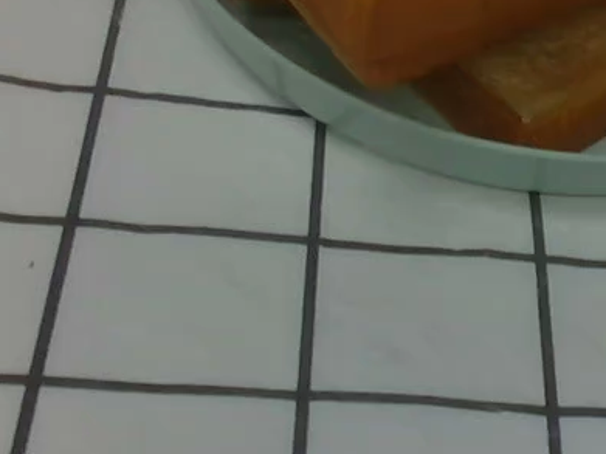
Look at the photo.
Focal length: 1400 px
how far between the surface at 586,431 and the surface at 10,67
Approximately 148 millimetres

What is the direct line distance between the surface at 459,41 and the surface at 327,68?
Approximately 47 millimetres

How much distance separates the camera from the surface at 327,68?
Approximately 319 millimetres

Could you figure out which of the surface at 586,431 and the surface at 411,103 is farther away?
The surface at 411,103

